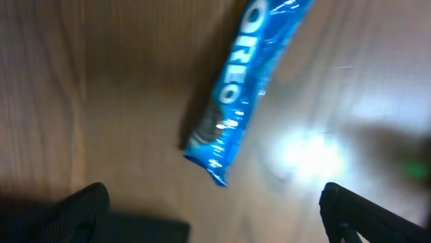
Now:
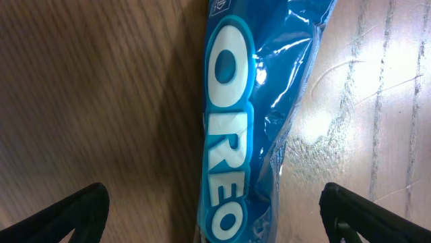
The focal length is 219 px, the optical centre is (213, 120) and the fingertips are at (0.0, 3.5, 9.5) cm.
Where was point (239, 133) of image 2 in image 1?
[250, 46]
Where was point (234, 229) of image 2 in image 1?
[231, 98]
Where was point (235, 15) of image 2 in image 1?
out of view
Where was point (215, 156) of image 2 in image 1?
[235, 55]
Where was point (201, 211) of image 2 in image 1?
[217, 86]
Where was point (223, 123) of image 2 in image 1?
[245, 40]
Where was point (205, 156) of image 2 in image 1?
[229, 55]
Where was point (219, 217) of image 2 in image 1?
[225, 91]
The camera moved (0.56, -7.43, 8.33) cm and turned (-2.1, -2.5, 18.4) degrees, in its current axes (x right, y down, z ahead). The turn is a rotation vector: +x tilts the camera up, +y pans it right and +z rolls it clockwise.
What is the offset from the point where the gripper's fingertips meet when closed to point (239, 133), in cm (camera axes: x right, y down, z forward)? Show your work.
Match in image 1: (250, 46)
Lens distortion: small
Corrected for the turn = (250, 46) rotated by (2.1, 2.5, -18.4) degrees = (233, 27)
Disparity in y = 27 − 133 = -106 px
Pixels from centre = 27 − 120 = -93 px
Depth = (focal length × move down − pixels from centre × move ahead) / disparity = (219 × (-7.43) − (-93) × 8.33) / (-106) = (-1627.17 − (-774.69)) / (-106) = -852.48 / (-106) = 8.0 cm
Right of the camera = (x − centre x) × depth / focal length = (239 − 213) × 8.0 / 219 = 0.9 cm
Down from the camera = (y − centre y) × depth / focal length = (133 − 120) × 8.0 / 219 = 0.5 cm
Offset = (right, down, depth) − fingertips = (0.9, 0.5, 8.0) − (0.0, 3.5, 9.5) = (0.9, -3.0, -1.5) cm
Between the fingers? no
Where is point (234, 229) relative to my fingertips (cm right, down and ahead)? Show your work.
Match in image 1: (231, 98)
Lens distortion: small
Corrected for the turn = (231, 98) rotated by (2.1, 2.5, -18.4) degrees = (231, 84)
Disparity in y = 84 − 229 = -145 px
Pixels from centre = 84 − 120 = -36 px
Depth = (focal length × move down − pixels from centre × move ahead) / disparity = (219 × (-7.43) − (-36) × 8.33) / (-145) = (-1627.17 − (-299.88)) / (-145) = -1327.29 / (-145) = 9.2 cm
Right of the camera = (x − centre x) × depth / focal length = (234 − 213) × 9.2 / 219 = 0.9 cm
Down from the camera = (y − centre y) × depth / focal length = (229 − 120) × 9.2 / 219 = 4.6 cm
Offset = (right, down, depth) − fingertips = (0.9, 4.6, 9.2) − (0.0, 3.5, 9.5) = (0.9, 1.1, -0.3) cm
Between the fingers? yes
